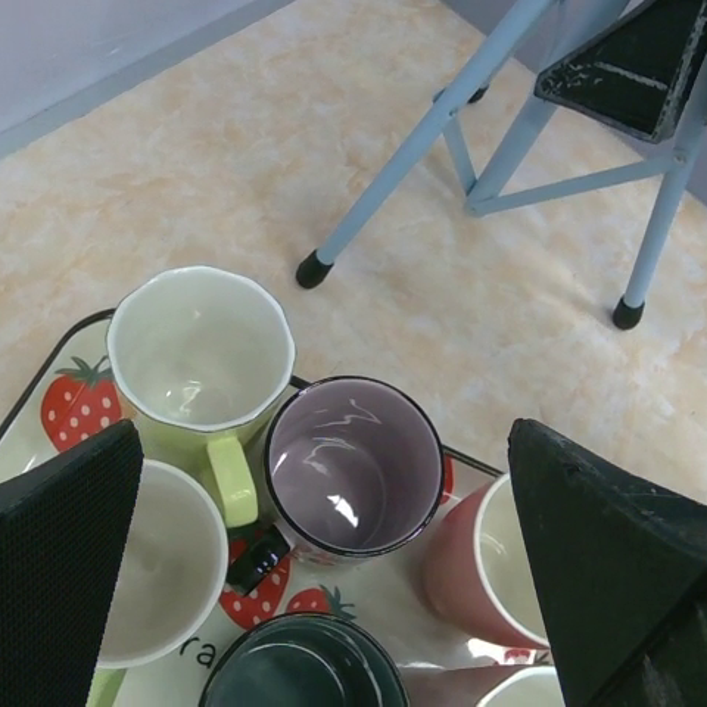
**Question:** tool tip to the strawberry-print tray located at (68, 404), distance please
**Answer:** Around 27.2 centimetres

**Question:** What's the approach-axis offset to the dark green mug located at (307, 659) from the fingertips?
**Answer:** Around 1.0 centimetres

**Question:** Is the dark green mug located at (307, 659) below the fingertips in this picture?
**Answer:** Yes

